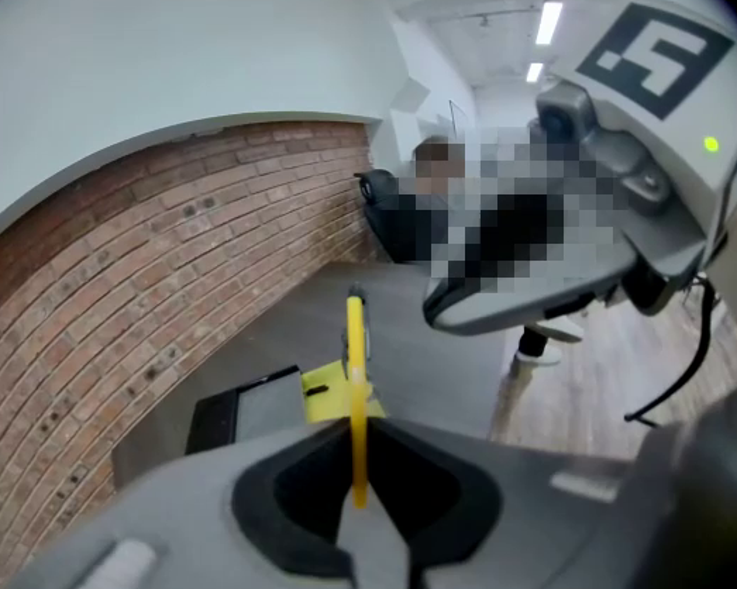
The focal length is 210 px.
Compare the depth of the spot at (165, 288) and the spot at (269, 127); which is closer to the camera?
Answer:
Of the spot at (165, 288) and the spot at (269, 127), the camera is closer to the spot at (165, 288).
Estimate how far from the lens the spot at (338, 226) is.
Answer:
The spot at (338, 226) sits 110cm from the camera.
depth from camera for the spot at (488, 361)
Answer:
As far as I can tell, the spot at (488, 361) is 41cm from the camera.
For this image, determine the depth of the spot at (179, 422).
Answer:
The camera is separated from the spot at (179, 422) by 38cm.
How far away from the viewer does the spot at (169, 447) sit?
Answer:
Looking through the camera, the spot at (169, 447) is about 32cm away.
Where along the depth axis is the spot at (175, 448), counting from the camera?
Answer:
As far as I can tell, the spot at (175, 448) is 31cm from the camera.
